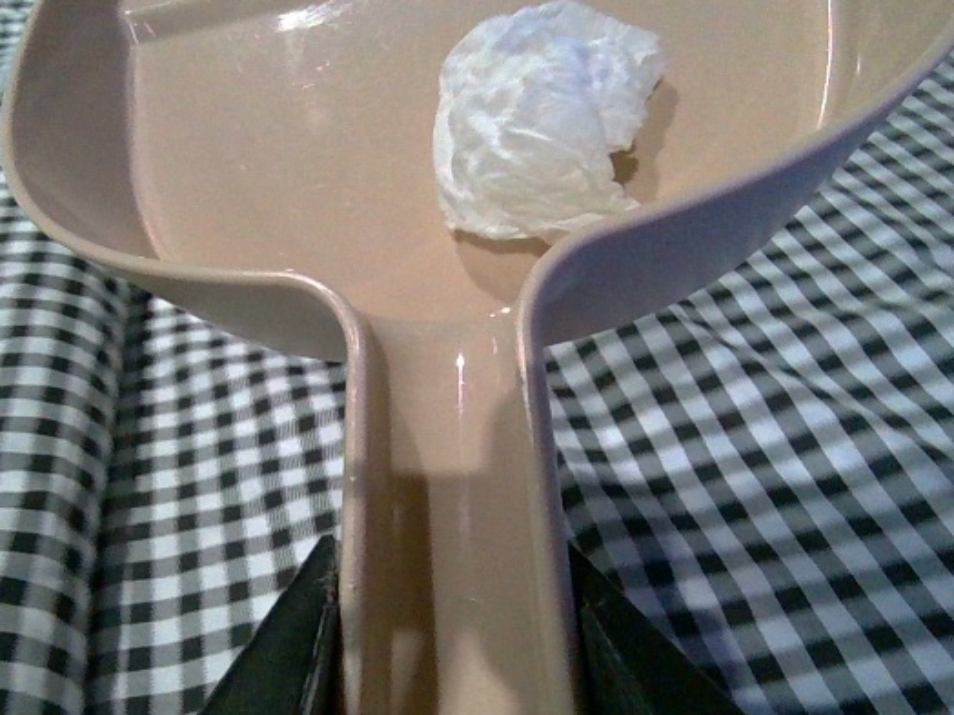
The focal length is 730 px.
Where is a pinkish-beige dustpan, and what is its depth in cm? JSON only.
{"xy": [288, 161], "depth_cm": 20.1}
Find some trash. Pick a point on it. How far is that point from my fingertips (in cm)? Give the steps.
Where the fingertips would meet: at (443, 561), depth ≈ 10.2 cm
Trash: at (541, 117), depth ≈ 14.9 cm
Forward = object depth - fingertip depth = 14.9 - 10.2 = 4.7 cm
Right of the fingertips ≈ 2.4 cm
Down from the fingertips ≈ -8.1 cm
Total distance = sqrt(forward^2 + right^2 + down^2) = sqrt(4.7^2 + 2.4^2 + (-8.1)^2) = 9.7 cm
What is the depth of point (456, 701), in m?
0.088
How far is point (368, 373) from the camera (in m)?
0.104
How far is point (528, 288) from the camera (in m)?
0.099
